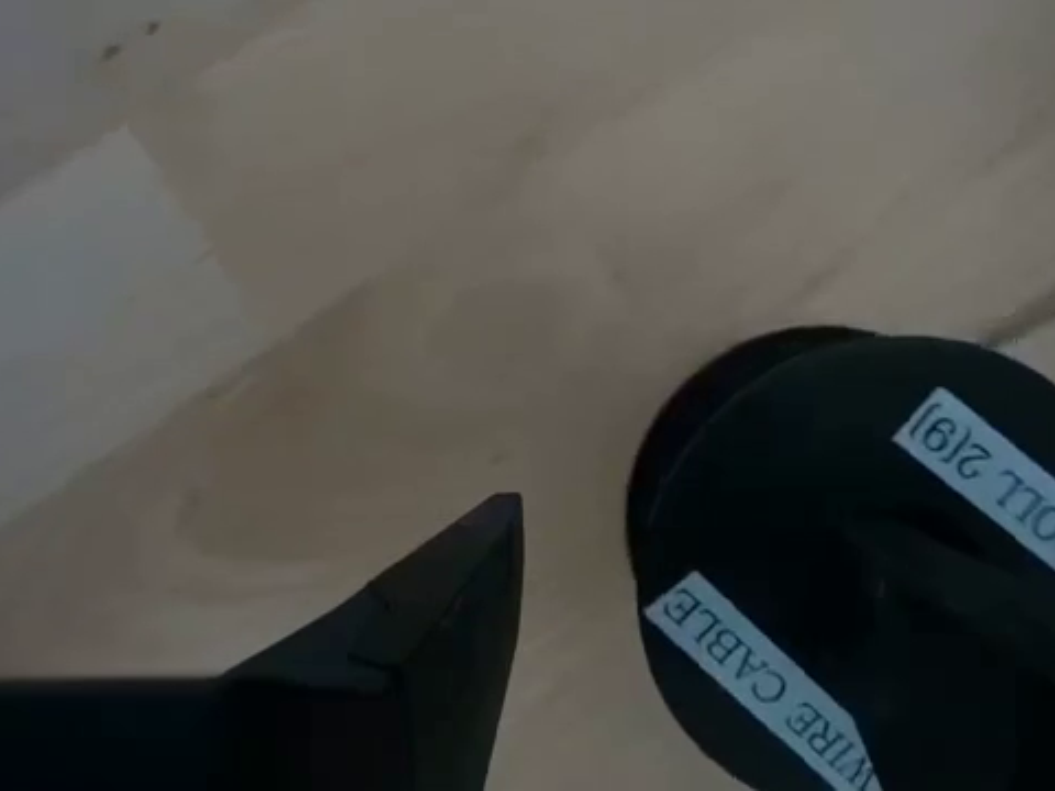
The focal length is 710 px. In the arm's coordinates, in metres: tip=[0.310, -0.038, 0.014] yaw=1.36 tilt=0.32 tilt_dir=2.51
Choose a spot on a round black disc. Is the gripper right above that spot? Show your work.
Round black disc: pixel (781, 495)
Spot straight below the gripper: (663, 526)
Error right in the picture ≈ 0.011 m
Error up in the picture ≈ 0.007 m
Picture right, in the arm's axes = (cos(yaw), sin(yaw)) = (cos(1.36), sin(1.36)) = (0.209, 0.978)
Picture up, in the arm's axes = (-sin(yaw), cos(yaw)) = (-0.978, 0.209)
Move = error right × picture right + error up × picture up = 0.011 × (0.209, 0.978) + 0.007 × (-0.978, 0.209) = (-0.005, 0.012) m
Goal = tip + move = (0.310, -0.038) + (-0.005, 0.012) = (0.305, -0.026) m
Length of the move = √((-0.005)² + 0.012²) = 0.013 m
Lined up (within 0.02 m)? 0.013 < 0.02, so yes
